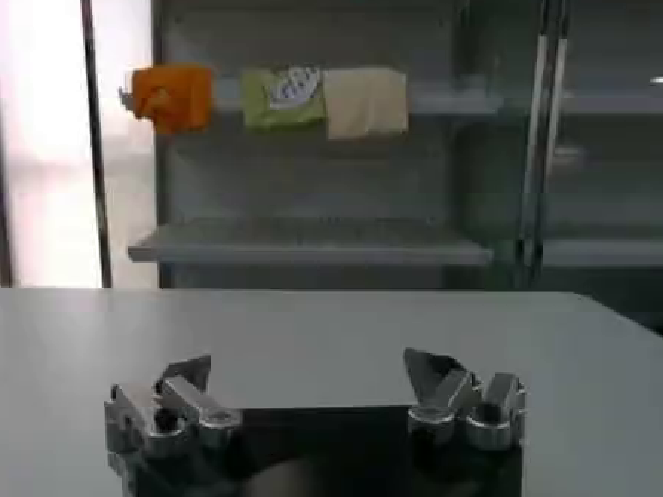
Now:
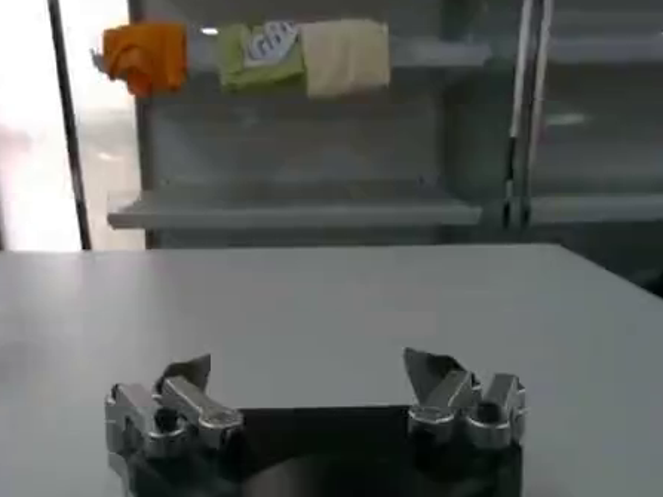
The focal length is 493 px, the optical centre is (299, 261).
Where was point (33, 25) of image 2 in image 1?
[57, 63]
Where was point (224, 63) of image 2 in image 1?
[248, 105]
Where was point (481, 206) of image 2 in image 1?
[492, 248]
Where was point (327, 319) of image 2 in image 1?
[374, 360]
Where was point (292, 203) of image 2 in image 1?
[308, 242]
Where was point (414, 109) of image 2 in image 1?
[425, 152]
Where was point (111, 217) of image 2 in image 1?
[130, 250]
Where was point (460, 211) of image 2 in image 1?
[471, 252]
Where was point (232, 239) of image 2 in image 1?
[244, 274]
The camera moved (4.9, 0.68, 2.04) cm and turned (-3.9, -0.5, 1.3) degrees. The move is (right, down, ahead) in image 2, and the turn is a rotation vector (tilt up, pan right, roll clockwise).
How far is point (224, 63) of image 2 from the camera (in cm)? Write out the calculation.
Same point in image 1: (248, 105)
Lens distortion: small
With the camera's turn undone = (248, 105) rotated by (3.9, 0.5, -1.3) degrees = (247, 69)
Shift in x = 247 − 224 = 23 px
Pixels from centre = 247 − 299 = -52 px
Depth = (focal length × move right − pixels from centre × move ahead) ÷ shift = (493 × 4.9 − (-52) × 2.04) ÷ 23 = (2415.7 − (-106.08)) ÷ 23 = 2521.78 ÷ 23 = 109.6 cm
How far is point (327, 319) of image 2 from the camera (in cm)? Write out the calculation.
Same point in image 1: (374, 360)
Lens distortion: small
With the camera's turn undone = (374, 360) rotated by (3.9, 0.5, -1.3) degrees = (379, 324)
Shift in x = 379 − 327 = 52 px
Pixels from centre = 379 − 299 = 80 px
Depth = (focal length × move right − pixels from centre × move ahead) ÷ shift = (493 × 4.9 − 80 × 2.04) ÷ 52 = (2415.7 − 163.2) ÷ 52 = 2252.5 ÷ 52 = 43.3 cm
